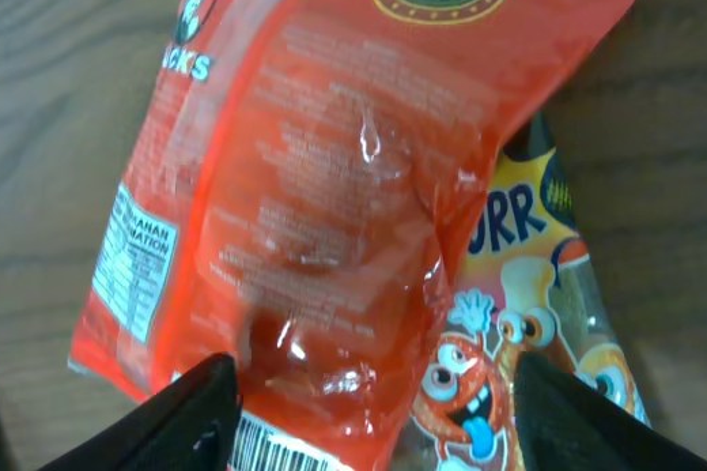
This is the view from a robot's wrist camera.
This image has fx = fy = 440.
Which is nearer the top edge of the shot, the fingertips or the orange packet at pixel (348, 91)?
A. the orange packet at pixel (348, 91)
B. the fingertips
A. the orange packet at pixel (348, 91)
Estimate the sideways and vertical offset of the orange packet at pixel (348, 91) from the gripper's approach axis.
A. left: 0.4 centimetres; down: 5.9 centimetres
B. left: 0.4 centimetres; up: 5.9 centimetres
B. left: 0.4 centimetres; up: 5.9 centimetres
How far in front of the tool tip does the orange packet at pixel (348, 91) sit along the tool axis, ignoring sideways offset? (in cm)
1.6 centimetres.
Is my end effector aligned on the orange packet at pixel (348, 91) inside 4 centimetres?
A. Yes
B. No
B. No
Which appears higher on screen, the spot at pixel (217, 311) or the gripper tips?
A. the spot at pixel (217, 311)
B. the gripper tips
A. the spot at pixel (217, 311)
